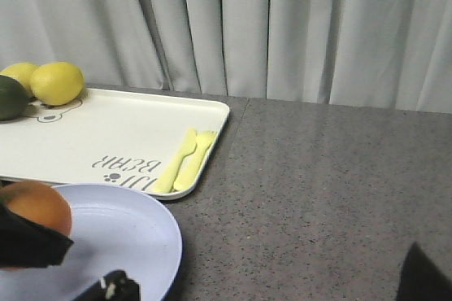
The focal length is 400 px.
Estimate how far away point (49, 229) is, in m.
0.298
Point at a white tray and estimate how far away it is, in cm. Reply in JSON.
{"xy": [110, 137], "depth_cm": 58.1}
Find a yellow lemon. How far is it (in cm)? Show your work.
Pixel: (57, 81)
Edges: (57, 62), (57, 105)
Size in pixels = 105 − 62 = 43 px
Actual size ≈ 6.7 cm
Distance from the camera = focal length × actual size ÷ size in pixels = 400 × 6.7 ÷ 43 = 62.3 cm
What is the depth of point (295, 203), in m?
0.474
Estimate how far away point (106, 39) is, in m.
0.704
